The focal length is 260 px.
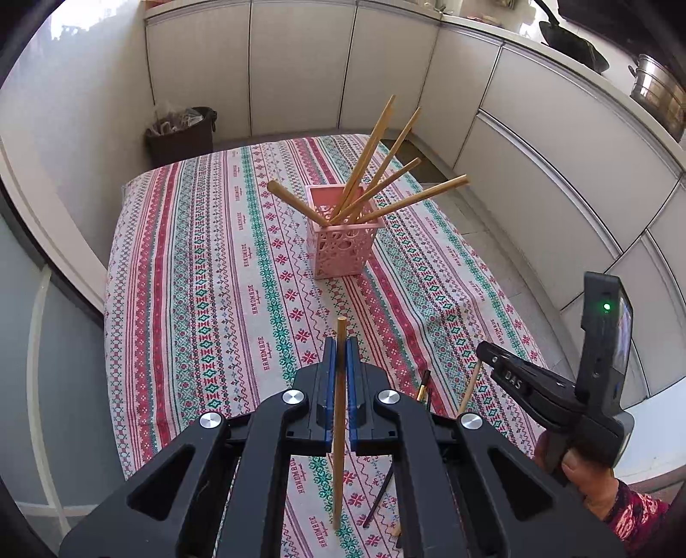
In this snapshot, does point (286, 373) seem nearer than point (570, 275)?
Yes

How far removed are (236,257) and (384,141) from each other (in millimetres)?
1168

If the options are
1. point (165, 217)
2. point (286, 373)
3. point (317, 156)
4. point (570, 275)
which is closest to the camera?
point (286, 373)

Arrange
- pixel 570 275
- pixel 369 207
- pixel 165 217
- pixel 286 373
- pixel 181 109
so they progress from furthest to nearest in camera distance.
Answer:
pixel 181 109 → pixel 570 275 → pixel 165 217 → pixel 369 207 → pixel 286 373

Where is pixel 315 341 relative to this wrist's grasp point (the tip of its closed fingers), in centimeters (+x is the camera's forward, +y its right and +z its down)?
(16.8, -3.1, 3.5)

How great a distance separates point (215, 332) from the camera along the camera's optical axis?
28.5 cm

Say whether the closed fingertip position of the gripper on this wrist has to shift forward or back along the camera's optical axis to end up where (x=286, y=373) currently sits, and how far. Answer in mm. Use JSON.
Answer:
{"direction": "forward", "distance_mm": 142}

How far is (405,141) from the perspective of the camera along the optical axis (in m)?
1.257

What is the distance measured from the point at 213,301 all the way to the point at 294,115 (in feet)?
3.253

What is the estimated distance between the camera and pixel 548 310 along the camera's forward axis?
0.715 m

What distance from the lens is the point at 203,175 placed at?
0.431m

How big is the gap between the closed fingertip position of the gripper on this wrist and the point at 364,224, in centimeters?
17.5

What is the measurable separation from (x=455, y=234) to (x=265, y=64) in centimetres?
93.4

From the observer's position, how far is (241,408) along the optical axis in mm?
241

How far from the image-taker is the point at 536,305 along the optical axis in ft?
2.521

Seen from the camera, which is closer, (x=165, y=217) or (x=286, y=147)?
(x=165, y=217)

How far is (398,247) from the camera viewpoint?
397 millimetres

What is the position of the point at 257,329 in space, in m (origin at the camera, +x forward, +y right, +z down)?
(0.297, -0.101, 0.057)

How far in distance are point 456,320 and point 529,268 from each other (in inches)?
26.92

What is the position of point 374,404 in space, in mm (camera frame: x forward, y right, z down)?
(75, 10, 38)

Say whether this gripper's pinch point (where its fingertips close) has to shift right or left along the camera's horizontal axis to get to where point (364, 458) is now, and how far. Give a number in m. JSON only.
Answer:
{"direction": "right", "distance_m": 0.023}

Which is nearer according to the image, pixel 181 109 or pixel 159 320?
pixel 159 320

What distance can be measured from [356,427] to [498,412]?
30.4 centimetres

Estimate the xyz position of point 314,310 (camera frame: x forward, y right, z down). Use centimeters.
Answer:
(32.2, -3.5, 3.7)

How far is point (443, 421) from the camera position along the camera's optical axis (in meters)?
0.070

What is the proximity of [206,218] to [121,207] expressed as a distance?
0.864 ft

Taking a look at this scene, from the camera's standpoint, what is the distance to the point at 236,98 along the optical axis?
31.56 inches
